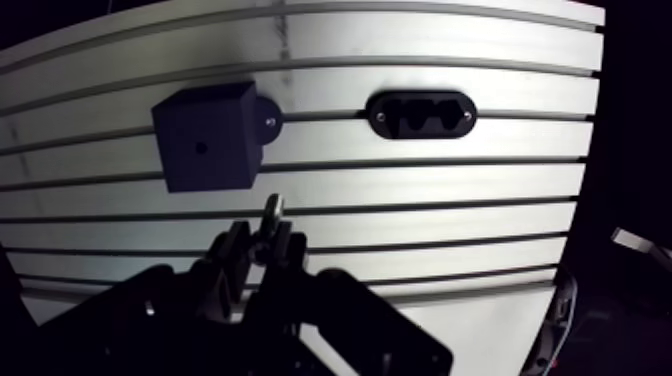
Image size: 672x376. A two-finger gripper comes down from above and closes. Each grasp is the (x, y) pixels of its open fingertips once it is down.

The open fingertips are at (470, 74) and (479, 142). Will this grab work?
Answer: No

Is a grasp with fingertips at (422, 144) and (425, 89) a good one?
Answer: Yes

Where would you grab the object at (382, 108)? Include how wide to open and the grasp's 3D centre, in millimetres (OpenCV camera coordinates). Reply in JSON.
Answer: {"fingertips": [[421, 147], [422, 85]], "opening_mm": 60, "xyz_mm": [82, -74, 338]}

